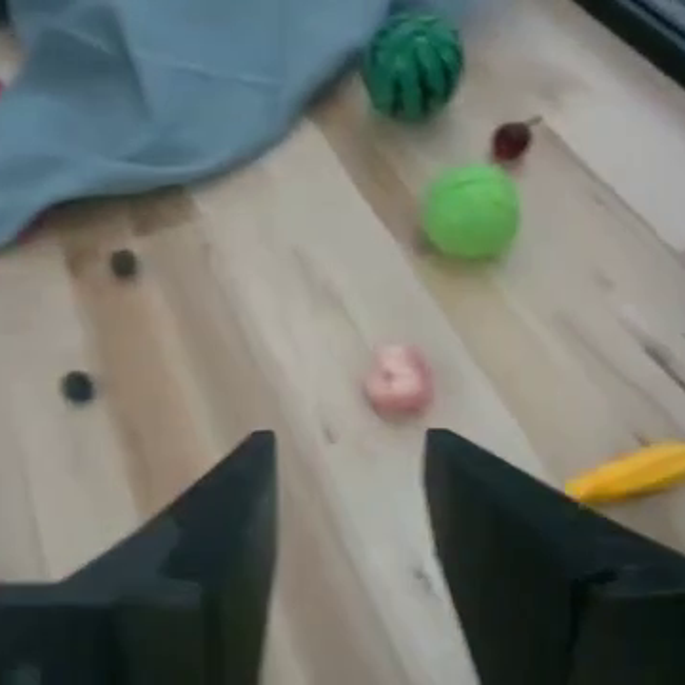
What's the length of the vector from the striped melon located at (413, 65) to the grey cloth located at (139, 96)? Roughly 17.5 centimeters
open gripper how much for the green ball? Roughly 4.9 centimeters
What's the z-distance of the striped melon from the camera? Roughly 35.0 centimeters
What's the camera's distance to the green ball? Roughly 31.0 centimeters
